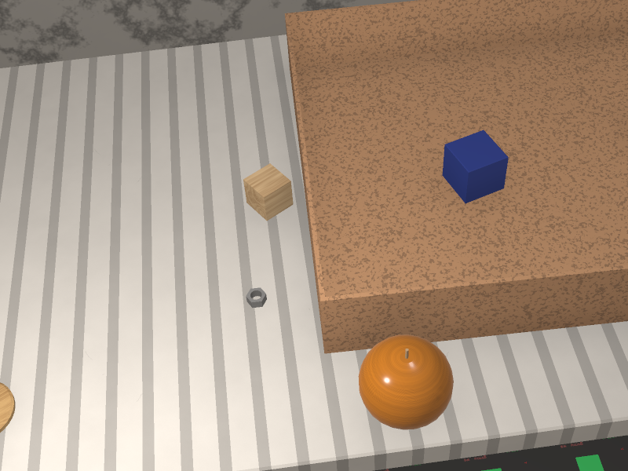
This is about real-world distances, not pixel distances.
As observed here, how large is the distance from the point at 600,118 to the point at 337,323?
0.404 meters

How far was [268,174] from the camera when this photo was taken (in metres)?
0.917

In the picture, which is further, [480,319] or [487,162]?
[487,162]

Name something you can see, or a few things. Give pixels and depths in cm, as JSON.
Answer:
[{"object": "nut", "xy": [254, 293], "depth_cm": 85.7}]

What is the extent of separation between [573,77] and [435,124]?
173 millimetres

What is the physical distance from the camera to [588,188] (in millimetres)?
924

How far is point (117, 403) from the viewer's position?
0.791m

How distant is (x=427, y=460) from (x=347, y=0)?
0.698m

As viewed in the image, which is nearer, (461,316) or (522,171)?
(461,316)

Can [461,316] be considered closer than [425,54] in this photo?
Yes

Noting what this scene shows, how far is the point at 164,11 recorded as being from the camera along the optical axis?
48.37 inches

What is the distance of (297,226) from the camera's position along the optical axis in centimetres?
91.5

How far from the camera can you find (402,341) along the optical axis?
2.420 ft

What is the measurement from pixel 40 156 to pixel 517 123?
51.1cm

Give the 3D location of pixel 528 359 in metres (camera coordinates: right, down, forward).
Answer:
(0.184, 0.106, 0.799)

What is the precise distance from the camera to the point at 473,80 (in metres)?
1.043

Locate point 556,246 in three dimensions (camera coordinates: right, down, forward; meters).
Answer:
(0.228, 0.010, 0.877)

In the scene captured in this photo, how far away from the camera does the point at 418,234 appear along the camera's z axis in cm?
89.6
